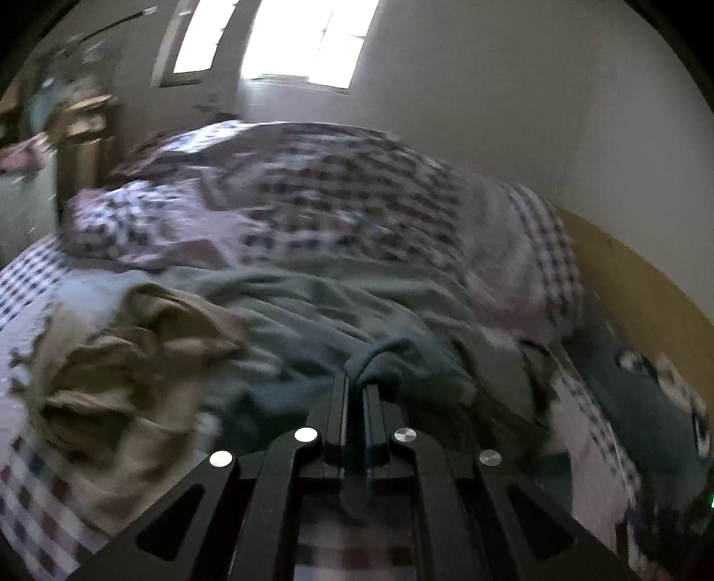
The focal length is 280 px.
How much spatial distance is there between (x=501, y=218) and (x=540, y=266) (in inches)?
7.89

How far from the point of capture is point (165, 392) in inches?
9.43

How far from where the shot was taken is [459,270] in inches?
25.70

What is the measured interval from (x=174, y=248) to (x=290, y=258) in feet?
0.779

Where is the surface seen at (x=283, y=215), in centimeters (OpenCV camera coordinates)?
(-15.5, -20.9, 57.4)

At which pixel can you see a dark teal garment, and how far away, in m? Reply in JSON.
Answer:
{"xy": [312, 322], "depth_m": 0.409}

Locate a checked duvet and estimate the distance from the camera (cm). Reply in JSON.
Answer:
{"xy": [335, 191], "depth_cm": 64.7}

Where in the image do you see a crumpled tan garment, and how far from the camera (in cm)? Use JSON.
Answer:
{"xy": [133, 357], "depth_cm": 21.9}

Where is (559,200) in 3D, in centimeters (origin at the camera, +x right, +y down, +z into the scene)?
(110.5, -57.7, 106.9)

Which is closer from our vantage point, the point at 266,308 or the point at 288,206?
the point at 266,308

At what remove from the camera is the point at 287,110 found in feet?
2.938

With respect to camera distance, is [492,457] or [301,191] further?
[301,191]

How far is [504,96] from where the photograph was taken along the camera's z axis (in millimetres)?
811

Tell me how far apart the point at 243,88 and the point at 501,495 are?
1.281 m

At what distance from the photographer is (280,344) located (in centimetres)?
36.2

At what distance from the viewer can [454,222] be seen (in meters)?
0.748

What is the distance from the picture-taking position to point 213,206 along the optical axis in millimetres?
565

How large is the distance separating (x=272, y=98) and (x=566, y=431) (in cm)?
143.5

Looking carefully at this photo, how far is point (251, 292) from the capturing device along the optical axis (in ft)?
1.404

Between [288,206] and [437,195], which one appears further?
[437,195]
